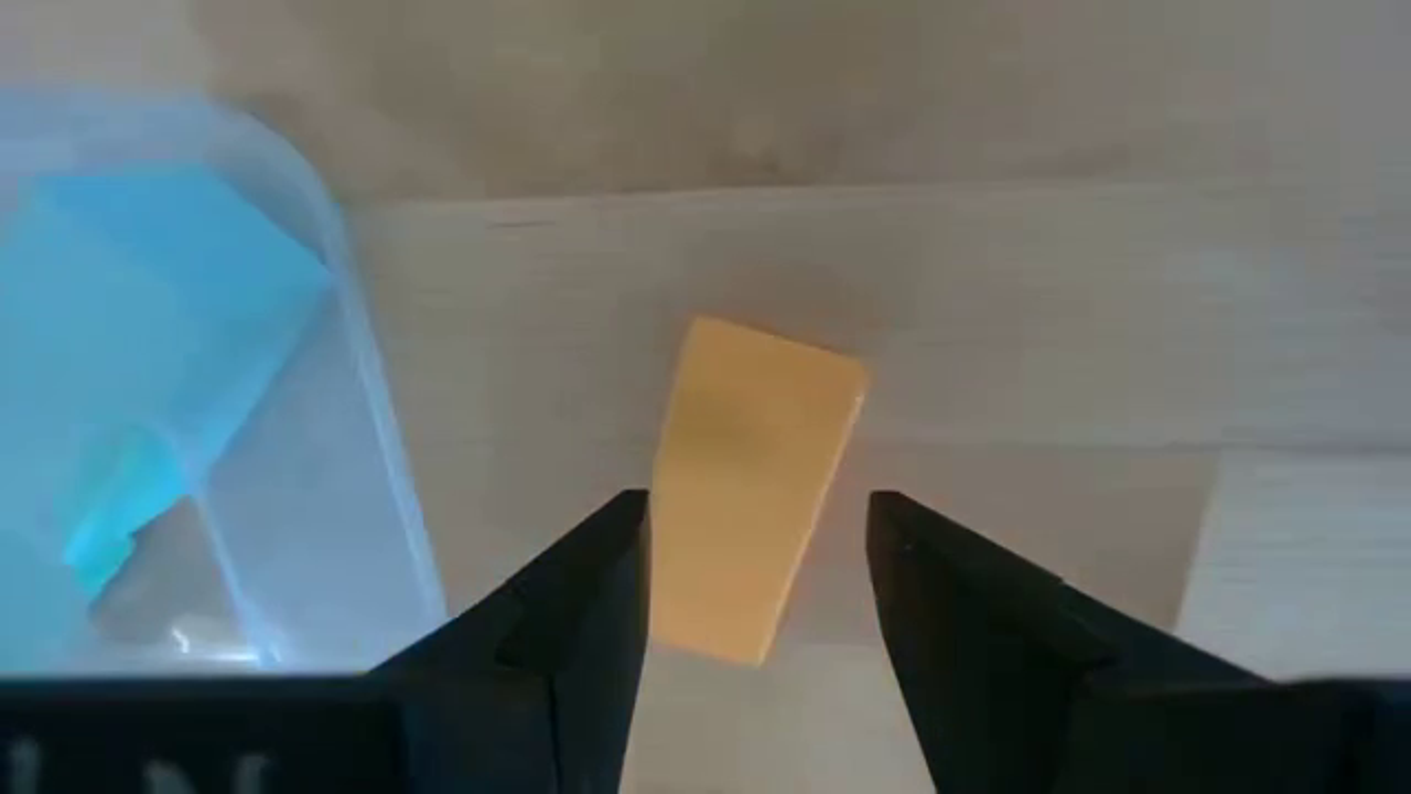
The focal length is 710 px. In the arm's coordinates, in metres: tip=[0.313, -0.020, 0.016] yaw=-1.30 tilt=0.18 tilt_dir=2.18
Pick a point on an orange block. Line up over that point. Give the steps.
Orange block: at (757, 484)
Spot straight below the gripper: (775, 479)
Gap right in the image ≈ -0.002 m
Gap up in the image ≈ -0.001 m
Image right, in the arm's axes = (cos(yaw), sin(yaw)) = (cos(-1.30), sin(-1.30)) = (0.267, -0.964)
Image up, in the arm's axes = (-sin(yaw), cos(yaw)) = (0.964, 0.267)
Move = gap right × image right + gap up × image up = -0.002 × (0.267, -0.964) + (-0.001) × (0.964, 0.267) = (-0.001, 0.002) m
Goal = tip + move = (0.313, -0.020) + (-0.001, 0.002) = (0.312, -0.018) m
Distance to move = √((-0.001)² + 0.002²) = 0.002 m
Lined up to begin with (within 0.02 m)? 0.002 < 0.02, so yes
